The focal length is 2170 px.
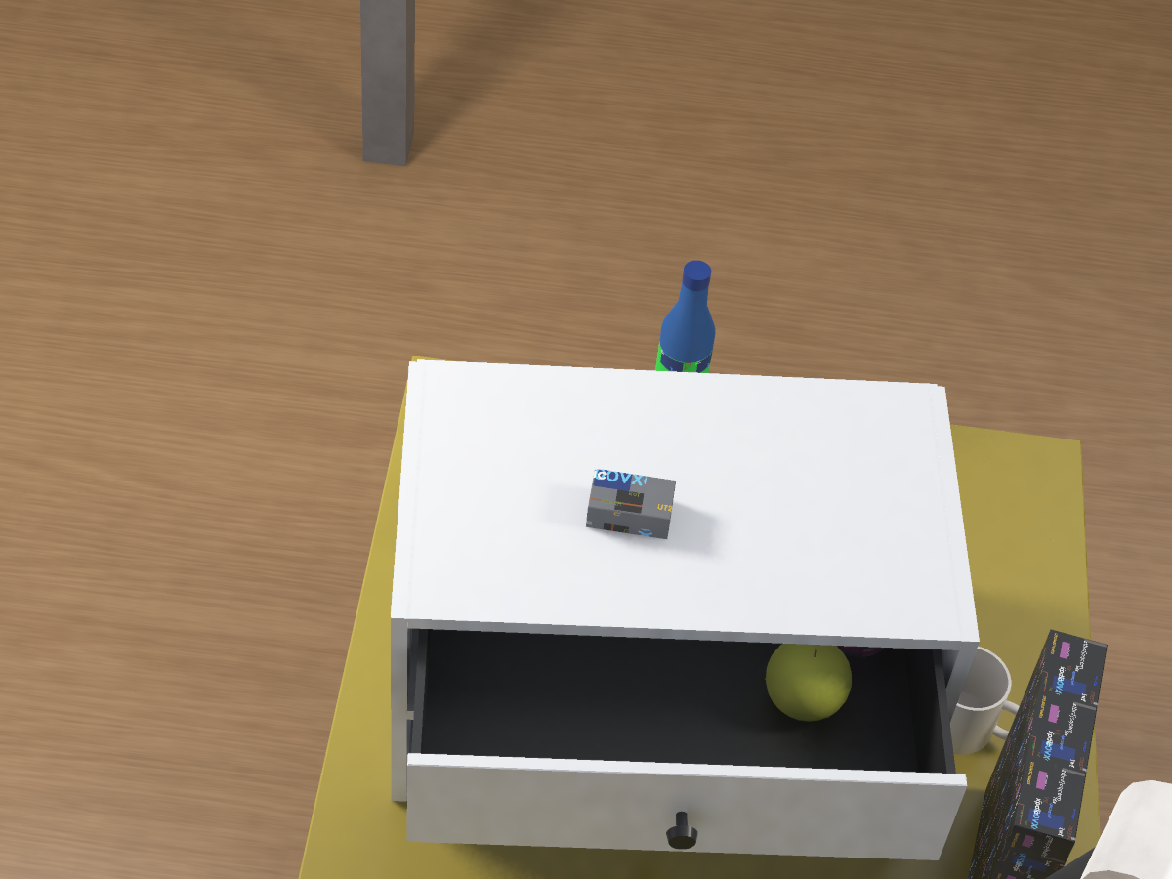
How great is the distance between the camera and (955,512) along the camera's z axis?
203.3cm

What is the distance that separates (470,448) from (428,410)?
0.06 m

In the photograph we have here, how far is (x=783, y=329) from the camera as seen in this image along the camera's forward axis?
11.353 feet

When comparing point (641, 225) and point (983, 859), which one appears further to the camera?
point (641, 225)

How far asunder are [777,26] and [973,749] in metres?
2.01

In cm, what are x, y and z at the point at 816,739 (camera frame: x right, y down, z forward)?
(21.6, 28.1, 203.7)

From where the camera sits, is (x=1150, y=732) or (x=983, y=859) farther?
(x=1150, y=732)

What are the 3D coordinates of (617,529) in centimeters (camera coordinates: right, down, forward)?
(2.9, 8.3, 198.9)

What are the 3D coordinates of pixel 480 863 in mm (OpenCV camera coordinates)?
(-103, 414, 2119)

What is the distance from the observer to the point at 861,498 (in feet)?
6.68

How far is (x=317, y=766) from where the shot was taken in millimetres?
2896

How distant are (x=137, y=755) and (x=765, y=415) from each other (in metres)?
1.19

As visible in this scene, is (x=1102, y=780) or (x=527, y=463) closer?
(x=527, y=463)

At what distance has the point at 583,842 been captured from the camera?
1.94 m

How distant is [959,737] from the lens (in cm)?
221.2

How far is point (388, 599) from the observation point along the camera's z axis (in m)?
2.31

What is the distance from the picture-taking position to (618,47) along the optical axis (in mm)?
3873

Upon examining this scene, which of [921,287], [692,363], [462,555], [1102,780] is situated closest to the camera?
[462,555]

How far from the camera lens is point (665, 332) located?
7.845 feet

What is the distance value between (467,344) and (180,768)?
2.805 ft

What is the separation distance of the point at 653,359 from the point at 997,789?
56.05 inches

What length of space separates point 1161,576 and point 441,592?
1.59 m

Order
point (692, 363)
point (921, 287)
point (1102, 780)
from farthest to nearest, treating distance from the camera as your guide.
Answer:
1. point (921, 287)
2. point (1102, 780)
3. point (692, 363)
